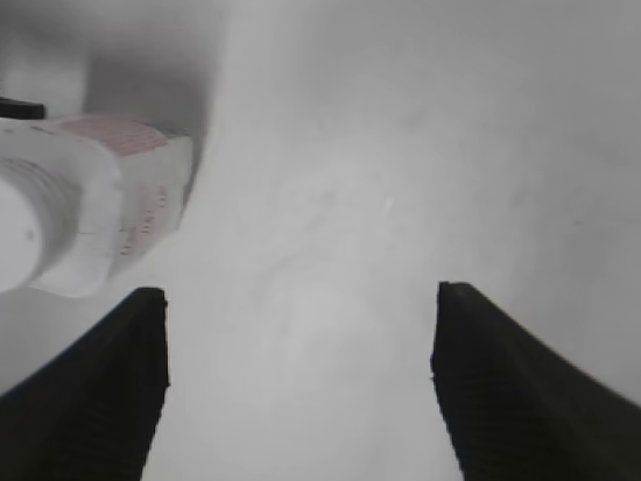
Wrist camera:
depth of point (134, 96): 27.0 cm
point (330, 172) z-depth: 26.8 cm
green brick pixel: Not in the image
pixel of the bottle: (107, 224)
